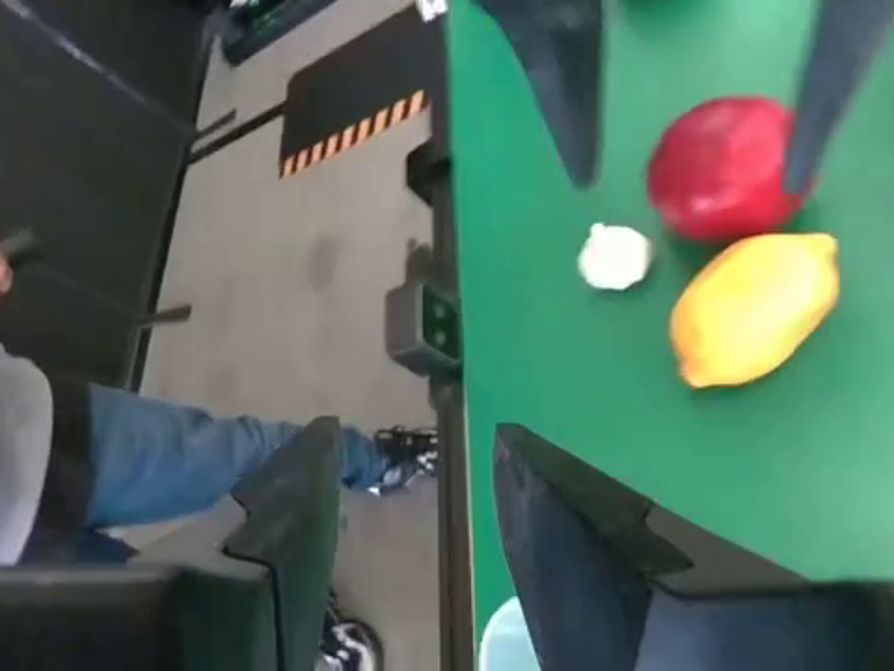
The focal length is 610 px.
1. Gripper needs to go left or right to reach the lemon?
right
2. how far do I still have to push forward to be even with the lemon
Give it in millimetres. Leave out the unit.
143
